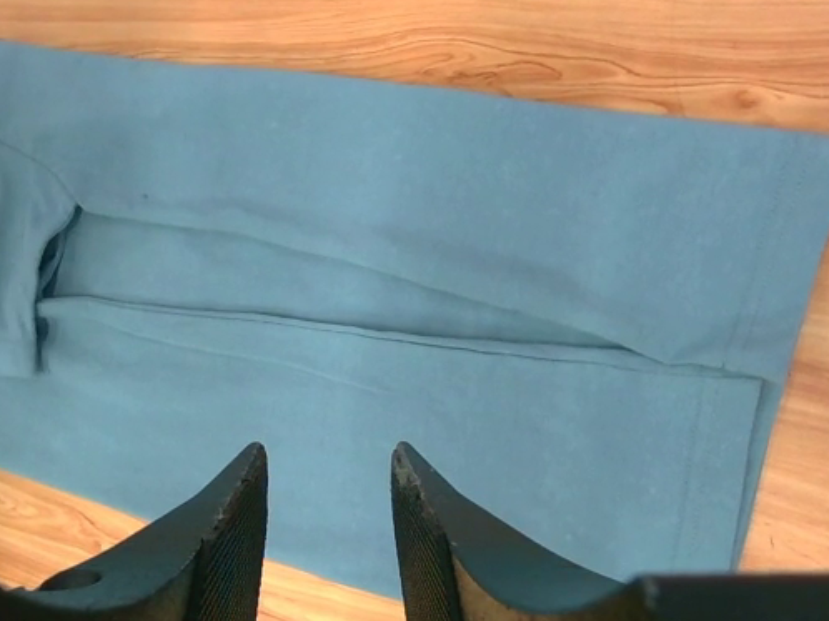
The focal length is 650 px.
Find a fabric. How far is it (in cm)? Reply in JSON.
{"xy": [153, 267], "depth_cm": 38.8}
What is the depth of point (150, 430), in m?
0.39
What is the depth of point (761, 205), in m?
0.28
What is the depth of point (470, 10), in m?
0.32
